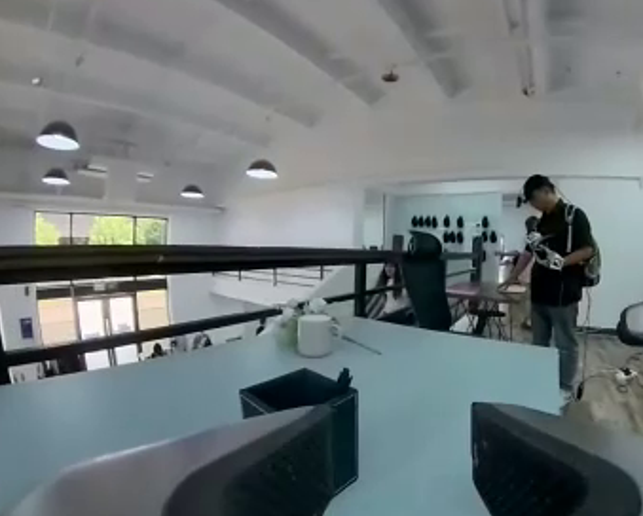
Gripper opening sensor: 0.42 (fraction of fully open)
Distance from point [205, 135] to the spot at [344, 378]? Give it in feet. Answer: approx. 22.0 ft
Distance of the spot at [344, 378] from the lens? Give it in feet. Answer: approx. 1.0 ft
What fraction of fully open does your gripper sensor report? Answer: My gripper sensor reports 0.42 of fully open.
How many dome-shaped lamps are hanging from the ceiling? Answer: There are four dome-shaped lamps hanging from the ceiling.
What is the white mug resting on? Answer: The pale blue-green tabletop
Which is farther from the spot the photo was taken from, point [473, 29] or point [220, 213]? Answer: point [220, 213]
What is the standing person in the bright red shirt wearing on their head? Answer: The standing person's shirt is black, not red, and they are wearing a dark cap.
